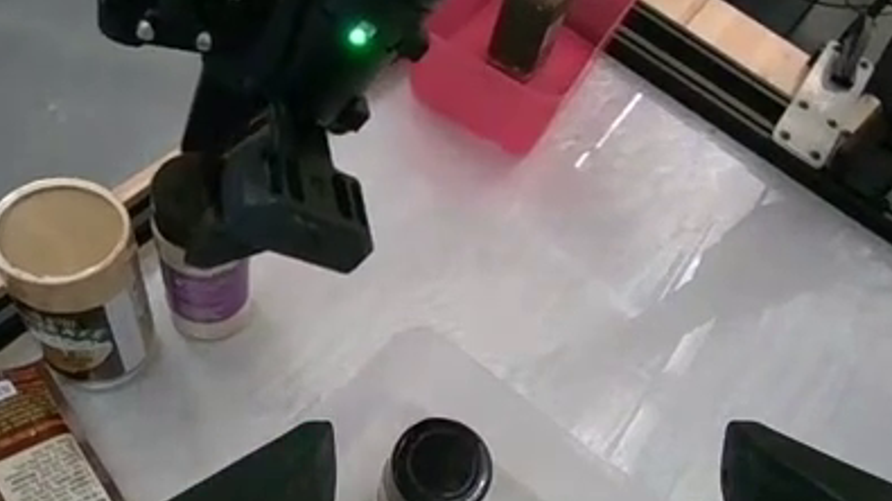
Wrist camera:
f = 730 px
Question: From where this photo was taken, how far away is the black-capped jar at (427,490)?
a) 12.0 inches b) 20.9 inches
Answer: a)

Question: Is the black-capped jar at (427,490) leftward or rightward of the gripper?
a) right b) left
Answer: b)

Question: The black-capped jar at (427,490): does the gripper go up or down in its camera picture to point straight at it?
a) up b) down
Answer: b)

